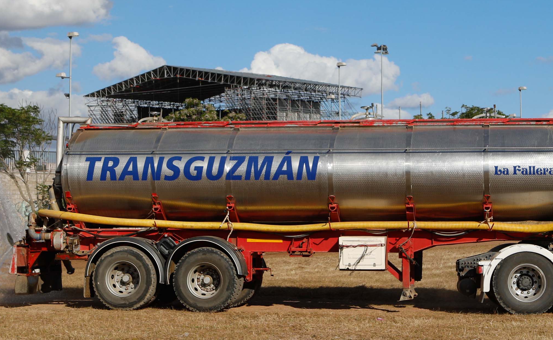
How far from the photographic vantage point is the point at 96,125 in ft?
55.6

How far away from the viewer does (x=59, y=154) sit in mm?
16686

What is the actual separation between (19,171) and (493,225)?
28526 mm

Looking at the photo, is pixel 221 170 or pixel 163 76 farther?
pixel 163 76

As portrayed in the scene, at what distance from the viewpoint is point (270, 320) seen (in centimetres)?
1475

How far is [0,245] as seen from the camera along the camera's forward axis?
3810 centimetres

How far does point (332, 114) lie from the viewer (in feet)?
187

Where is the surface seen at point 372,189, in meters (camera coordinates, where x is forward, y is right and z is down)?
(15.21, 1.75, 0.35)

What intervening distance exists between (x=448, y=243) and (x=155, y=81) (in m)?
52.3

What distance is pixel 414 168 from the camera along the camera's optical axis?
49.2 feet

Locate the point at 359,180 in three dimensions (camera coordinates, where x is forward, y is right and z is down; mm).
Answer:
(15237, 1513, 183)

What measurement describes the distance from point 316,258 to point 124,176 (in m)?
13.0

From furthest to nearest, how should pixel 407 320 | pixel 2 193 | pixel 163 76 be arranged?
pixel 163 76, pixel 2 193, pixel 407 320

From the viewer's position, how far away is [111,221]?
16456 mm

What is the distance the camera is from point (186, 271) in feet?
52.3

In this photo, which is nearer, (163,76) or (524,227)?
(524,227)

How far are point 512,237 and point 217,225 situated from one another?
215 inches

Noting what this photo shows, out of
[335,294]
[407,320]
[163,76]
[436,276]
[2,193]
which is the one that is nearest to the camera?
[407,320]

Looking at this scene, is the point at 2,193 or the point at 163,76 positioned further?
the point at 163,76

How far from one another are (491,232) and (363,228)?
233 cm

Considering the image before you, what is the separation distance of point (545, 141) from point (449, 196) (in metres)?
1.99

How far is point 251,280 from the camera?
16732mm

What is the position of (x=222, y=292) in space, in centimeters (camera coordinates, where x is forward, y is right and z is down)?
(1583, -98, 226)
